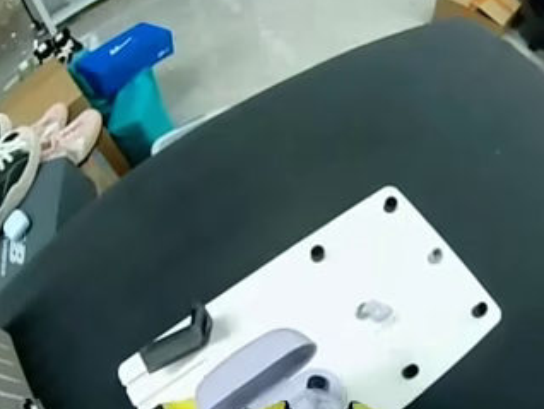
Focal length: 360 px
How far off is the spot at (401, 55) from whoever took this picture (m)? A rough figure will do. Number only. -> 0.44
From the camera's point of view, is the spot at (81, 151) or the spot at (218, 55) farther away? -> spot at (218, 55)
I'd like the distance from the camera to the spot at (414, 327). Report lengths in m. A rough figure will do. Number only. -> 0.26
